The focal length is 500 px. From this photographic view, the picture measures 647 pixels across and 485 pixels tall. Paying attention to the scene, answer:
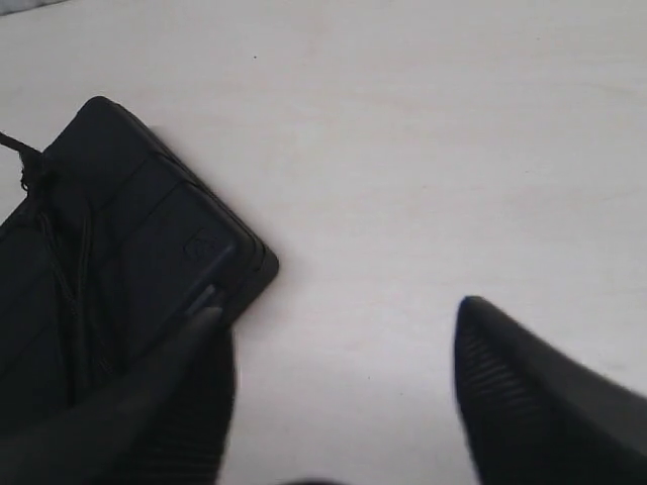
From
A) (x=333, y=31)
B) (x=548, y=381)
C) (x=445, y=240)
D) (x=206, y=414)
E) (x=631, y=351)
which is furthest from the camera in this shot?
(x=333, y=31)

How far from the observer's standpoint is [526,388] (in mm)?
80

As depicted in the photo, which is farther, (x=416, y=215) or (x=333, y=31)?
(x=333, y=31)

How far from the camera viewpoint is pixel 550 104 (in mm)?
316

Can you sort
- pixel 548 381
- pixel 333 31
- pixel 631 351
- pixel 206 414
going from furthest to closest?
pixel 333 31 → pixel 631 351 → pixel 206 414 → pixel 548 381

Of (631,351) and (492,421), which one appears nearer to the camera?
(492,421)

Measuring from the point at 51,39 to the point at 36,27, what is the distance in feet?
0.134

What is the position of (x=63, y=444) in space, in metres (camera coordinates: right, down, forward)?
(-0.032, 0.028, 0.063)

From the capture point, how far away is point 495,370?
0.093 metres

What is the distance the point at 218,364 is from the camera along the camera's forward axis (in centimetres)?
10.6

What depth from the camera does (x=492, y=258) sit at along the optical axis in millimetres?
298

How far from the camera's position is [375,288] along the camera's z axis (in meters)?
0.319

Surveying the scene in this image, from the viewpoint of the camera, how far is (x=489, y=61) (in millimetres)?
344

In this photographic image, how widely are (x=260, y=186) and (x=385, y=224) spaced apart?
0.108 meters

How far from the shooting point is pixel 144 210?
1.111 feet

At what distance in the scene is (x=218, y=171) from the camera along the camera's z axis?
40.5 centimetres

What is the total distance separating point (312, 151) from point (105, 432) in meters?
0.321

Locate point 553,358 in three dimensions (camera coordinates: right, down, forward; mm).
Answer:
(39, 23, 86)

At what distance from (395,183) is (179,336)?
0.257 meters

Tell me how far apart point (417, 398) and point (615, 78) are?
0.227m

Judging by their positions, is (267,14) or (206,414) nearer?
(206,414)

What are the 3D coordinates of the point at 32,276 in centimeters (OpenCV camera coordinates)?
(-20.6, 3.8, 35.8)

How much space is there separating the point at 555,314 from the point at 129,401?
0.836 ft
